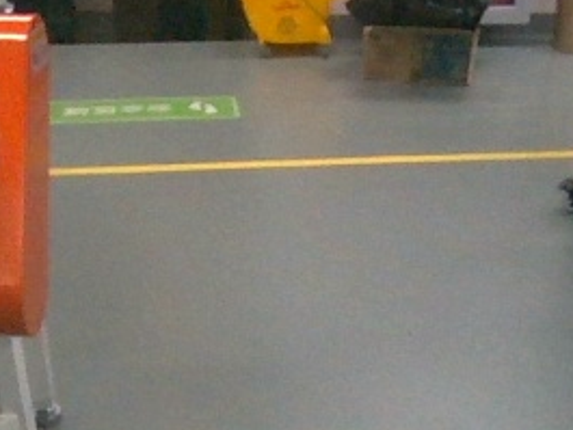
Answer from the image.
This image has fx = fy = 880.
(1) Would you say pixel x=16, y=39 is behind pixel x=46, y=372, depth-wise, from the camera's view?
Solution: nope
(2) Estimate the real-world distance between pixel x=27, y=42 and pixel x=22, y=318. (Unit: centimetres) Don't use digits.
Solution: thirty-six centimetres
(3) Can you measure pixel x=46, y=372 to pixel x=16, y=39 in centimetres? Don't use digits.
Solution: seventy-two centimetres
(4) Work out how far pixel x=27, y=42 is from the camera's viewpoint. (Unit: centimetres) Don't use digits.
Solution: one hundred sixteen centimetres
